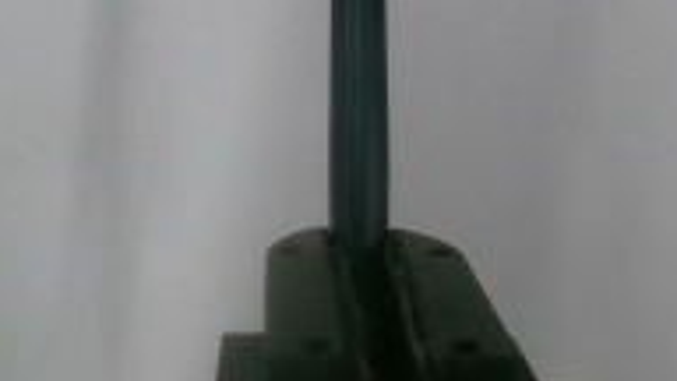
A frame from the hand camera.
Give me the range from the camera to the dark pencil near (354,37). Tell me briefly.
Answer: That's 8.8 centimeters.
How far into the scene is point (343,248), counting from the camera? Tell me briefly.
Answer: 8.9 centimeters from the camera.
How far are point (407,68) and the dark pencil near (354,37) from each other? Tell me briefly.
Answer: Somewhere around 8.1 centimeters.
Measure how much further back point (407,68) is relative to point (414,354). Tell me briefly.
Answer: I'd say 9.2 centimeters.
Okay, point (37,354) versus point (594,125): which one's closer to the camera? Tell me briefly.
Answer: Pretty sure it's point (37,354).
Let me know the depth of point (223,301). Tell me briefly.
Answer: 16.0 centimeters.
